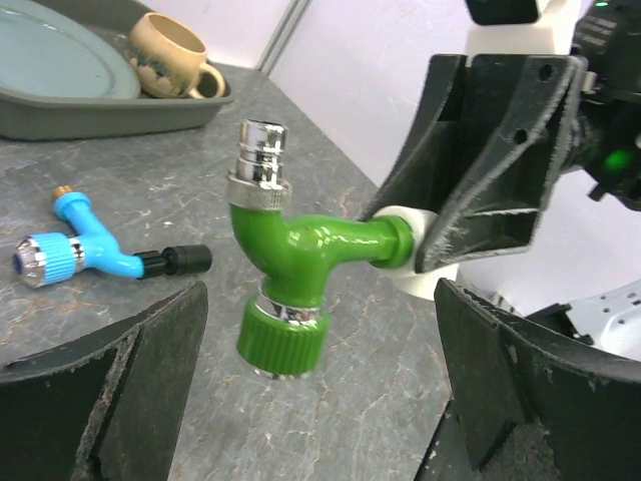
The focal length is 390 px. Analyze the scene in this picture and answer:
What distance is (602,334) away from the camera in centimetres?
41.6

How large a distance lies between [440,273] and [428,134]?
0.261 ft

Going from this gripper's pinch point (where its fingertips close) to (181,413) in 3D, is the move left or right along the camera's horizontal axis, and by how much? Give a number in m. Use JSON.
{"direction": "left", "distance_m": 0.044}

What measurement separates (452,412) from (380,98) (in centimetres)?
61.5

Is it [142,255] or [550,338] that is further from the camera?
[142,255]

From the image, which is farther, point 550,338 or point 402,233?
point 402,233

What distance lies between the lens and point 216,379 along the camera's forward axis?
0.324 metres

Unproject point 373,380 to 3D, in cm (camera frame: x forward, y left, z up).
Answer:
(42.7, -5.1, -15.1)

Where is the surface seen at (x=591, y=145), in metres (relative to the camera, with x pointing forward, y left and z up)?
(0.265, -0.181, 0.065)

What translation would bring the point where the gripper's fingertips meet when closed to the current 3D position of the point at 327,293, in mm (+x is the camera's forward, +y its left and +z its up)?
(335, -2, -45)

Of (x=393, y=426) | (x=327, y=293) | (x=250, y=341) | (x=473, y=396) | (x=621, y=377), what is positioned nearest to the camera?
(x=621, y=377)

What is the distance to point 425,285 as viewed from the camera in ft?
0.711

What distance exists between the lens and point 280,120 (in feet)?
2.504

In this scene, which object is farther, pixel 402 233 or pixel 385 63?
pixel 385 63

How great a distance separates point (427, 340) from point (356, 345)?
5.49 inches

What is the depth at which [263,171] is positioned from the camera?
0.130 metres

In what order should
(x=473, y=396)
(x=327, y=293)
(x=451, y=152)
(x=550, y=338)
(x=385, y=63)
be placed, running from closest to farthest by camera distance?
(x=550, y=338) → (x=473, y=396) → (x=451, y=152) → (x=327, y=293) → (x=385, y=63)

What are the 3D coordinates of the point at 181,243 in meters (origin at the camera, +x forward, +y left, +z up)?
(0.403, 0.149, -0.001)

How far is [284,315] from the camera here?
0.155m

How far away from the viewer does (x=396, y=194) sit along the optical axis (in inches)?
8.76

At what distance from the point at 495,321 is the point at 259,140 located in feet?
0.289

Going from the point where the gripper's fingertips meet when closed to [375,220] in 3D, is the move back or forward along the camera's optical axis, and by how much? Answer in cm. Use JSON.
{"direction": "forward", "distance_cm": 4.8}

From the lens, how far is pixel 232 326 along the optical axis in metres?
0.370

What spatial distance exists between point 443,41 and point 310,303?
0.738 meters

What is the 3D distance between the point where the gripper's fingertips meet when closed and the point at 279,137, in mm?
58

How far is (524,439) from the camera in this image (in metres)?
0.084

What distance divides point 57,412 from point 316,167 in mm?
668
